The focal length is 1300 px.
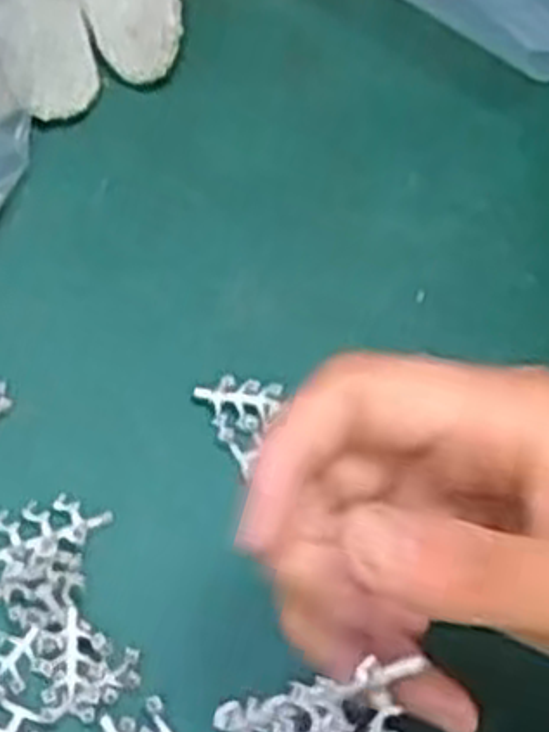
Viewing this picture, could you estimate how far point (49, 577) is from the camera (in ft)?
1.177

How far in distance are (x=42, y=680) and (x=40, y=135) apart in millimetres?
197

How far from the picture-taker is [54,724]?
33.6 cm

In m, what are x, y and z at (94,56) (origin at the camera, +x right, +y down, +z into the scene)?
(-0.064, -0.109, 0.471)

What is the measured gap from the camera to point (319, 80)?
46.7 cm

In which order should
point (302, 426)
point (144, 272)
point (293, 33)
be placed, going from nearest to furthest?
1. point (302, 426)
2. point (144, 272)
3. point (293, 33)

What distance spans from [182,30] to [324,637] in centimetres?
27.3

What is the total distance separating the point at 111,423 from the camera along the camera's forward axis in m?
0.393

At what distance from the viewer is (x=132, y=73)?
1.537 ft

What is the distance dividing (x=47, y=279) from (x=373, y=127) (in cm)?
12.5

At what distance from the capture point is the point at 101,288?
419 mm

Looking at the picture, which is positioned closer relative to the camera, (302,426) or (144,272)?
(302,426)

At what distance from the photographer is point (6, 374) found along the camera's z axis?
403 millimetres

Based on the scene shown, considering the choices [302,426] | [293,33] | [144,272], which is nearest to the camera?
[302,426]

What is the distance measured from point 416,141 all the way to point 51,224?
12.7 cm

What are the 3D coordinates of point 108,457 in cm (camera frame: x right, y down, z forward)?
(-4.9, 2.7, 38.5)

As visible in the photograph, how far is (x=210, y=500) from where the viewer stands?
37.8 cm

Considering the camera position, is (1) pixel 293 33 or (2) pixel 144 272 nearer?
(2) pixel 144 272

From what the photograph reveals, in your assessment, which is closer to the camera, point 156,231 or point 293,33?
point 156,231

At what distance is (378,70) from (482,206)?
6.6cm

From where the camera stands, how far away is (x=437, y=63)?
0.467 m

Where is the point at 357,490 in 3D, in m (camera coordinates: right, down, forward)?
(0.017, 0.026, 0.271)

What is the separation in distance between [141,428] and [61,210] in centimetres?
9.0
